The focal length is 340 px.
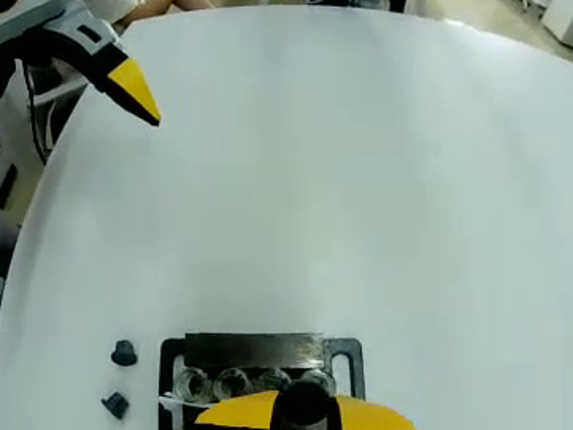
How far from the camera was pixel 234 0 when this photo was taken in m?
2.04

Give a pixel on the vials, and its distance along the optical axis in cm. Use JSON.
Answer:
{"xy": [232, 381], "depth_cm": 16.0}

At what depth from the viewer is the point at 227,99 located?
34.6cm

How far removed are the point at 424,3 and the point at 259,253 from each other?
2627 millimetres

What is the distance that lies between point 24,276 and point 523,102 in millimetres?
627

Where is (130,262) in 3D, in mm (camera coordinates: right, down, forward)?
(-125, 37, 249)

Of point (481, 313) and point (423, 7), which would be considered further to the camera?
point (423, 7)

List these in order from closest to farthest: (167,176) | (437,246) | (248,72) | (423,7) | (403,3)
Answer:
1. (437,246)
2. (167,176)
3. (248,72)
4. (403,3)
5. (423,7)

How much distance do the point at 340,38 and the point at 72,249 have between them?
414 millimetres

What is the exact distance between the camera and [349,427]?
81 millimetres

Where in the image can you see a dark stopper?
(302, 400)

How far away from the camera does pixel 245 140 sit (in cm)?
31.4

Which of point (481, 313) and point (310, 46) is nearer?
point (481, 313)

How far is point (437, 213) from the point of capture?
27.3 centimetres

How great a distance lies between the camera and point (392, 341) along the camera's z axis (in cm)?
21.8

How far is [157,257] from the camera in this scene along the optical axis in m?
0.25

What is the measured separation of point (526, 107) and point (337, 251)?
1.191ft

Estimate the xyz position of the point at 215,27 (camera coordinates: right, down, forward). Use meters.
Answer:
(-0.107, -0.280, 0.439)

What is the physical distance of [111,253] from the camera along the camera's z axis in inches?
9.94
